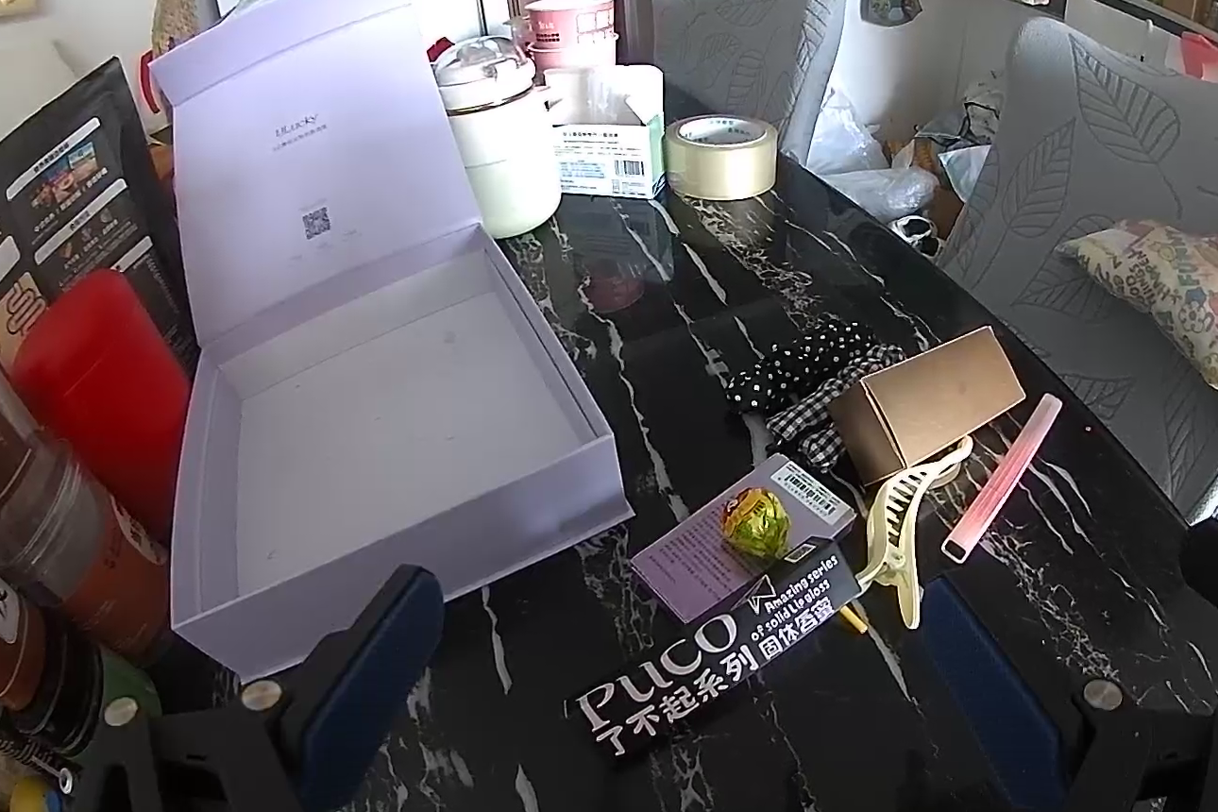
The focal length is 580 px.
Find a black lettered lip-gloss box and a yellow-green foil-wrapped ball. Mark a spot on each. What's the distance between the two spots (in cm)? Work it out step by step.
Black lettered lip-gloss box: at (708, 671), depth ≈ 19.0 cm
Yellow-green foil-wrapped ball: at (757, 522), depth ≈ 21.9 cm
Difference in the image plane ≈ 5.3 cm
Depth difference = 21.9 - 19.0 = 2.9 cm
Straight-line distance = √(difference in the image plane² + depth difference²) = √(5.3² + 2.9²) = 6.0 cm
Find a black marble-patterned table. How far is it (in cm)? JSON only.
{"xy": [774, 294], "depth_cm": 38.8}
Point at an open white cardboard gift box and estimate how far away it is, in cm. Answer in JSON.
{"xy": [378, 426], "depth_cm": 31.3}
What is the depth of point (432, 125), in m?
0.355
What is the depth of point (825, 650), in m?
0.219
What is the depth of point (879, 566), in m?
0.223
